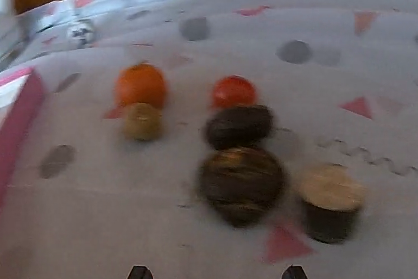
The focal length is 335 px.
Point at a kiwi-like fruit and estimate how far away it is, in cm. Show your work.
Pixel: (142, 123)
Edges: (142, 103), (142, 142)
Size in the image = 142 - 103 = 39 px
Real size ≈ 2.6 cm
Depth = focal length · real size / size in the image = 335 · 2.6 / 39 = 22.3 cm
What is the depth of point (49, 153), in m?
0.23
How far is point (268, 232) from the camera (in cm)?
16.5
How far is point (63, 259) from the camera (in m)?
0.17
